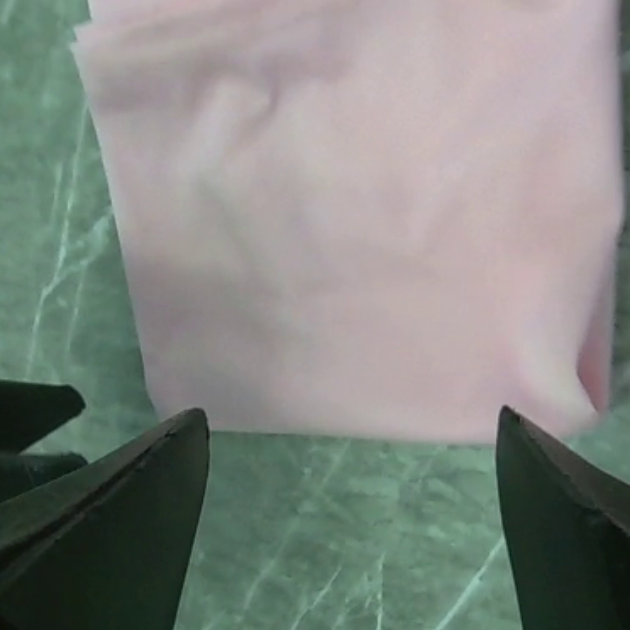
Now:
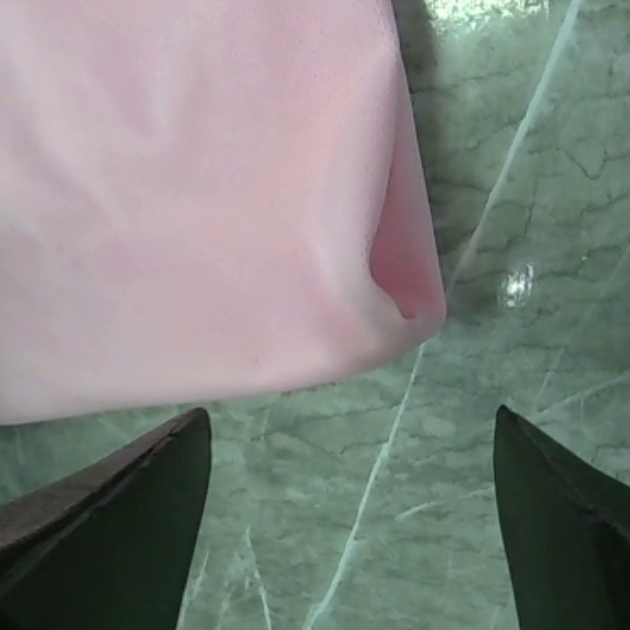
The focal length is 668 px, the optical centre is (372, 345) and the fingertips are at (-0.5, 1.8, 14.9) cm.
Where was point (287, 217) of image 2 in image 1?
[500, 315]
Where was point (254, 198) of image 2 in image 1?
[477, 297]
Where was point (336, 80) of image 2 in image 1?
[565, 228]
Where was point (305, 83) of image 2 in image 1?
[540, 226]
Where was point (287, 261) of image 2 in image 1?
[492, 347]
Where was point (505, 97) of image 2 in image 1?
out of view
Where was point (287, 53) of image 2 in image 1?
[531, 202]
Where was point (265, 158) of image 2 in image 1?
[493, 270]
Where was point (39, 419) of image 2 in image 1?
[221, 429]
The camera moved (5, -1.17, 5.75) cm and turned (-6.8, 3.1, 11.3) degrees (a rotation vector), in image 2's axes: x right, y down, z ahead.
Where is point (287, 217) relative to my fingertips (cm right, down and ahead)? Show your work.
Match in image 1: (500, 315)
Lens distortion: small
With the camera's turn undone = (500, 315) rotated by (6.8, -3.1, -11.3) degrees = (448, 215)
Shift in x = 448 - 287 = 161 px
Pixels from centre = 448 - 372 = 76 px
Depth = (focal length · move right - pixels from centre · move ahead) / shift = (668 · 5 - 76 · 5.75) / 161 = (3340 - 437) / 161 = 2903 / 161 = 18.0 cm
Right of the camera = (x - centre x) · depth / focal length = (287 - 372) · 18.0 / 668 = -2.3 cm
Down from the camera = (y - centre y) · depth / focal length = (217 - 345) · 18.0 / 668 = -3.4 cm
From the fingertips = (right, down, depth) - fingertips = (-2.3, -3.4, 18.0) - (-0.5, 1.8, 14.9) = (-1.8, -5.2, 3.1) cm
Between the fingers? no
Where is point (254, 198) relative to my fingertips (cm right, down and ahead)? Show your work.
Match in image 1: (477, 297)
Lens distortion: small
With the camera's turn undone = (477, 297) rotated by (6.8, -3.1, -11.3) degrees = (423, 201)
Shift in x = 423 - 254 = 169 px
Pixels from centre = 423 - 372 = 51 px
Depth = (focal length · move right - pixels from centre · move ahead) / shift = (668 · 5 - 51 · 5.75) / 169 = (3340 - 293.25) / 169 = 3046.75 / 169 = 18.0 cm
Right of the camera = (x - centre x) · depth / focal length = (254 - 372) · 18.0 / 668 = -3.2 cm
Down from the camera = (y - centre y) · depth / focal length = (198 - 345) · 18.0 / 668 = -4.0 cm
From the fingertips = (right, down, depth) - fingertips = (-3.2, -4.0, 18.0) - (-0.5, 1.8, 14.9) = (-2.7, -5.8, 3.1) cm
Between the fingers? no
